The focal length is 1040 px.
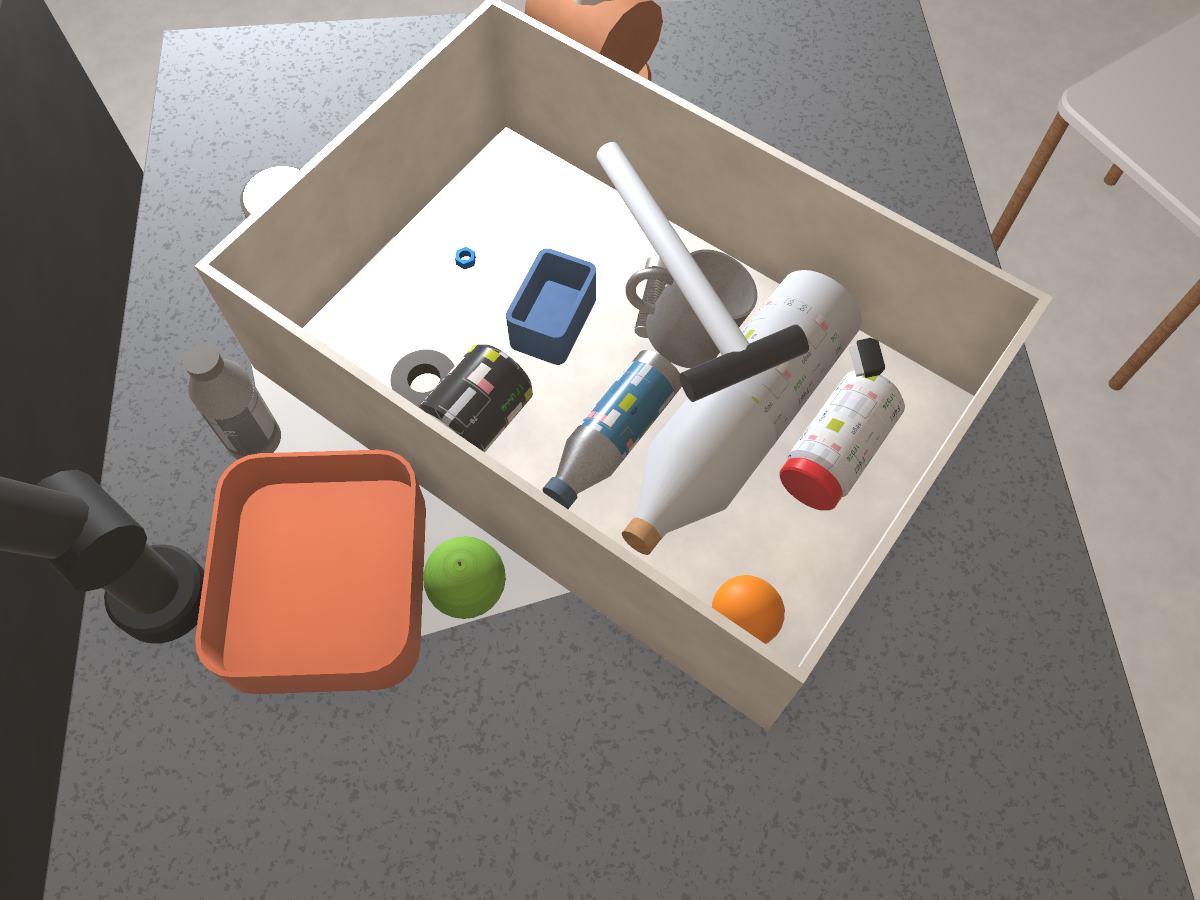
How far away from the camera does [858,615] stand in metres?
0.923

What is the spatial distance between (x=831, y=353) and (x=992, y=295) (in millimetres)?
147

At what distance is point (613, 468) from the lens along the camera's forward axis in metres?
0.947

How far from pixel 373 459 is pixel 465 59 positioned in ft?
1.353

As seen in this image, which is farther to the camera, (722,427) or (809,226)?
(809,226)

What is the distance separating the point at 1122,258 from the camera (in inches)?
88.73

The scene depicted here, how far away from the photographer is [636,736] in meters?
0.876

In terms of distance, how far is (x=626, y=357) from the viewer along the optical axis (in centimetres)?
103.5

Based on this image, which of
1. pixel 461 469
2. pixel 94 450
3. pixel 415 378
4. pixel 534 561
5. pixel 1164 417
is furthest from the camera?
pixel 1164 417

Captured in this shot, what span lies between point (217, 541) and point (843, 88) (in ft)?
2.759

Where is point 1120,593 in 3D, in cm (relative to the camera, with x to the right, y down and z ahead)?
(96.2, 26.5, 192.2)

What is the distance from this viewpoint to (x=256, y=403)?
0.927 meters

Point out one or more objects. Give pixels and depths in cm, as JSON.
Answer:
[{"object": "mug", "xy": [679, 318], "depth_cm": 96.1}]

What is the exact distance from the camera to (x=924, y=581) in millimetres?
936

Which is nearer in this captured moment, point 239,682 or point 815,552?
point 239,682

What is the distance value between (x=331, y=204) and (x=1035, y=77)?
209.3 cm

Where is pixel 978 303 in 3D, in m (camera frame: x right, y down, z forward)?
(0.333, -0.129, 0.915)

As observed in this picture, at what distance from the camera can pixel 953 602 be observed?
928 millimetres
